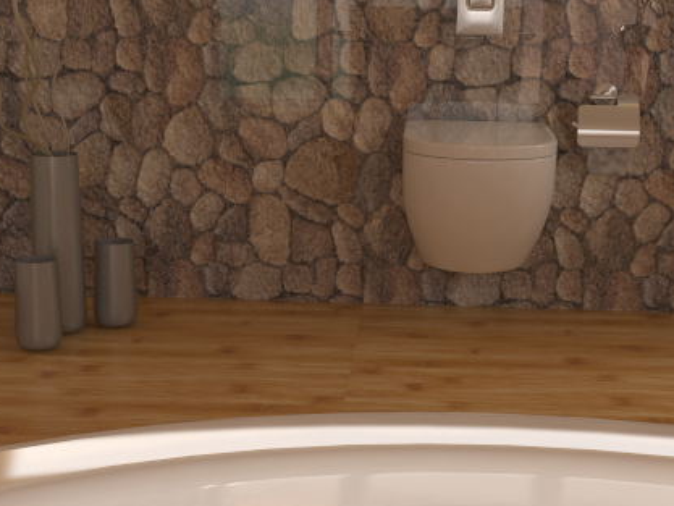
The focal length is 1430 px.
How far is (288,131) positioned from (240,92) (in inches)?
6.5

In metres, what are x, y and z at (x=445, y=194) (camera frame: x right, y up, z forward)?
(0.25, 0.14, 3.37)

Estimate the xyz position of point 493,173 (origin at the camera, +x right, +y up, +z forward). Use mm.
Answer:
(361, 181, 3322)

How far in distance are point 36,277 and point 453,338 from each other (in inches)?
41.0

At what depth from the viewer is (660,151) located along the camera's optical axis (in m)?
3.79

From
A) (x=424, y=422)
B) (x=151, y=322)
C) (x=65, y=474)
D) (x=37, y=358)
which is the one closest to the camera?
(x=65, y=474)

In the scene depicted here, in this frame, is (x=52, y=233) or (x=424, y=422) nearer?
(x=424, y=422)

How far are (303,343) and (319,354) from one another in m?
0.11

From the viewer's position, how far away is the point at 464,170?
10.9 ft

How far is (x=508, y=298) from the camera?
12.8 feet

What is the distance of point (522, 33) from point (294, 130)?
65 cm

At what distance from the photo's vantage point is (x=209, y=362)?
132 inches

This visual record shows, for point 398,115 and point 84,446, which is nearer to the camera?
point 84,446

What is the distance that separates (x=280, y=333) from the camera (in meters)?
3.62

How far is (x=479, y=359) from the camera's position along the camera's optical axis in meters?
3.42

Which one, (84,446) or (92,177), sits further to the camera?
(92,177)

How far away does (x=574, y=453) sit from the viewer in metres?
0.74

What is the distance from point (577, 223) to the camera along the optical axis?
3844 mm

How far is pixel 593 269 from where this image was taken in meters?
3.87

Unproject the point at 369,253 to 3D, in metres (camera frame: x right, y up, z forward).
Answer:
(0.09, 0.00, 3.90)

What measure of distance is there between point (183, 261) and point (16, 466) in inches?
128

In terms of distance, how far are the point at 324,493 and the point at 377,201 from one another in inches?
124

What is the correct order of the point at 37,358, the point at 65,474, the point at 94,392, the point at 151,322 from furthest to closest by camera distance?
the point at 151,322
the point at 37,358
the point at 94,392
the point at 65,474
